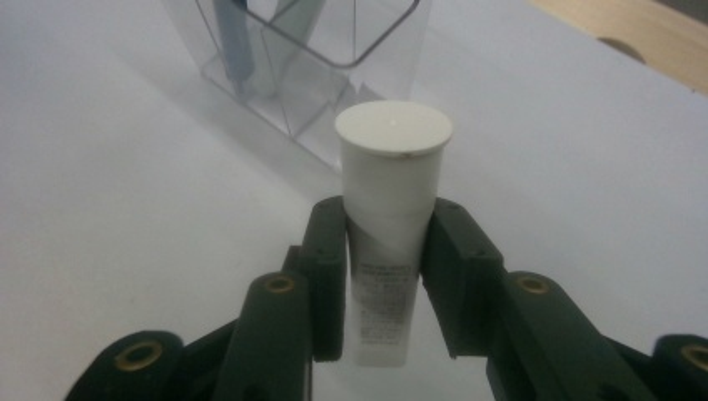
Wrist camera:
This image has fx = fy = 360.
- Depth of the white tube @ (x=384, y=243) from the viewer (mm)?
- 78 millimeters.
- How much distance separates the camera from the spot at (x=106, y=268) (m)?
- The spot at (x=106, y=268) sits about 0.185 meters away.
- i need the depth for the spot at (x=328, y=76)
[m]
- It's about 0.134 meters away.
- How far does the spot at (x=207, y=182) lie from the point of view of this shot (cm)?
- Close to 20.5 centimeters.
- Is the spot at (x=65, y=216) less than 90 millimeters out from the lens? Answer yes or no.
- No
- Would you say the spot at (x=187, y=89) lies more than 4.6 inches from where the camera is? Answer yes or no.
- Yes
